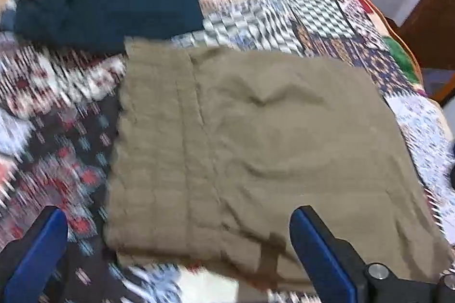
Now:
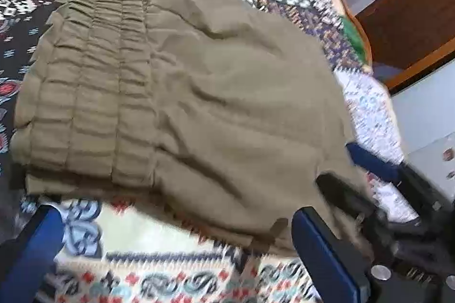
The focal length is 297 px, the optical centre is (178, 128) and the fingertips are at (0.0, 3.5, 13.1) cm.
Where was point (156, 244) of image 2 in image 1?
[224, 297]
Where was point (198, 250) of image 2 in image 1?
[260, 298]
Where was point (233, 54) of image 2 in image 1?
[282, 118]
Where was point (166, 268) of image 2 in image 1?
out of view
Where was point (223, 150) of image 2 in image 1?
[279, 218]
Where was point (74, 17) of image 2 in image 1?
[140, 121]
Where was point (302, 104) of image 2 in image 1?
[352, 150]
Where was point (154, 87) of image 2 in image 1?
[215, 174]
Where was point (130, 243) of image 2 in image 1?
[203, 297]
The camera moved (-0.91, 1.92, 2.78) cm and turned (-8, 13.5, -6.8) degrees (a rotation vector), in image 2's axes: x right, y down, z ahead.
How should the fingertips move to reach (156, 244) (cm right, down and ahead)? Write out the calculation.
Same point in image 1: (224, 297)
Lens distortion: too large to triangulate
Depth by eye ≈ 11.5 cm
Right of the camera ≈ -0.9 cm
Down from the camera ≈ 4.8 cm
Offset = (right, down, depth) − fingertips = (-0.9, 4.8, 11.5) − (0.0, 3.5, 13.1) = (-0.9, 1.3, -1.6) cm
Between the fingers? yes
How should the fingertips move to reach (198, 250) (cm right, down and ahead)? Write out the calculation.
Same point in image 1: (260, 298)
Lens distortion: too large to triangulate
Depth by eye ≈ 12.0 cm
Right of the camera ≈ 0.8 cm
Down from the camera ≈ 5.2 cm
Offset = (right, down, depth) − fingertips = (0.8, 5.2, 12.0) − (0.0, 3.5, 13.1) = (0.8, 1.7, -1.1) cm
Between the fingers? maybe
